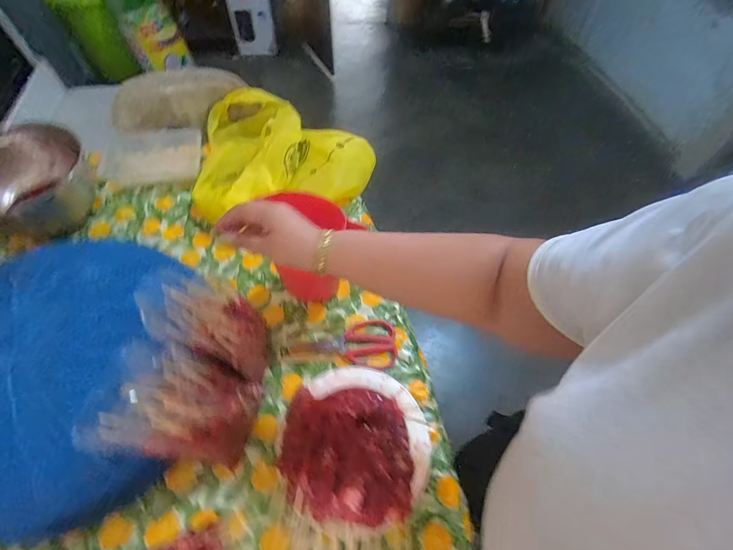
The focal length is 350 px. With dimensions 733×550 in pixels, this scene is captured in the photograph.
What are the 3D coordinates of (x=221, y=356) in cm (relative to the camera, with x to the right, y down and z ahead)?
(-21.9, 12.4, 52.6)

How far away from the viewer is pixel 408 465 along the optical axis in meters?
0.565

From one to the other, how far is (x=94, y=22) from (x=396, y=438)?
2.427 metres

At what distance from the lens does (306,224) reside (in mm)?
442

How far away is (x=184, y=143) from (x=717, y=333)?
1131 mm

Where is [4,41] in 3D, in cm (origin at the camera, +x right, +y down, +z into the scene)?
(-159.1, -102.6, 152.9)

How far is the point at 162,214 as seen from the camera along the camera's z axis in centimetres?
84.0

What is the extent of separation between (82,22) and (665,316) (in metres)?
2.589

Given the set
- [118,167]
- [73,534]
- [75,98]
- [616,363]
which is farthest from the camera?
[75,98]

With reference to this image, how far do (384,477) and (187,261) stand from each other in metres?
0.602

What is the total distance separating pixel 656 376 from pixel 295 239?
13.88 inches

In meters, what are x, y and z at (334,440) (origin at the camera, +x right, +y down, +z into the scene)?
(-0.051, 0.265, 0.555)

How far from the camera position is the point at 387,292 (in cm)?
44.8

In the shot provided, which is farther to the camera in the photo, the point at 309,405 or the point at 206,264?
the point at 206,264

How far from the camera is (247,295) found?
2.435 feet

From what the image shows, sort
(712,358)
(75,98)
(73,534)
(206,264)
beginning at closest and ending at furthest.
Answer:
(712,358) → (73,534) → (206,264) → (75,98)

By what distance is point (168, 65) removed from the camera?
1956 millimetres

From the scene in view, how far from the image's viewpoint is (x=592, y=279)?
0.258 meters

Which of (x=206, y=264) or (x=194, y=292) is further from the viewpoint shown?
(x=206, y=264)

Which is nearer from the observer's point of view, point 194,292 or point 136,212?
point 194,292

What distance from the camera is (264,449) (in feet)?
1.935

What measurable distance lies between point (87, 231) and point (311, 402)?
679mm

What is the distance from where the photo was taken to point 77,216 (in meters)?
0.761
